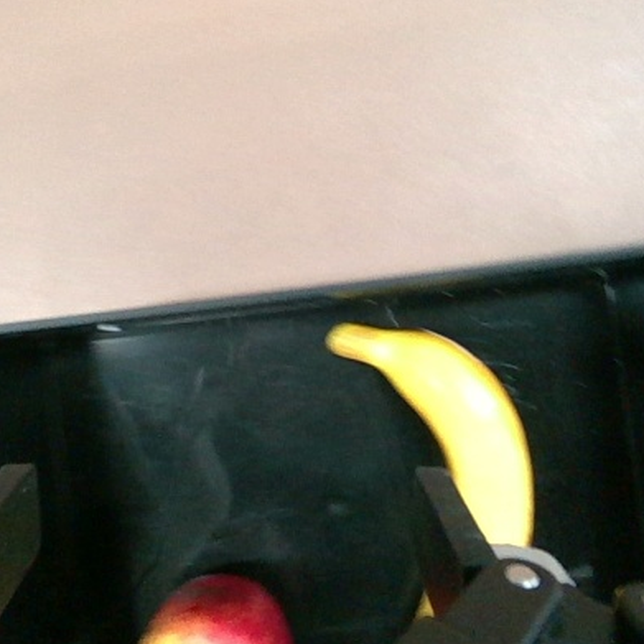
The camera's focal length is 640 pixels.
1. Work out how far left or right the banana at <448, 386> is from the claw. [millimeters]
right by 94
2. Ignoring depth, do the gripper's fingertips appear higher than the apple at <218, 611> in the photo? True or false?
true
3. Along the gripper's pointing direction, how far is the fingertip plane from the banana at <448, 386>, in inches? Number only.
5.0
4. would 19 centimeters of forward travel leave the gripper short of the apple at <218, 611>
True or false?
false
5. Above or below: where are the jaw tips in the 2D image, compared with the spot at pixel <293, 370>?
below
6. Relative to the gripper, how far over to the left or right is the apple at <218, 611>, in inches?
left by 0.4
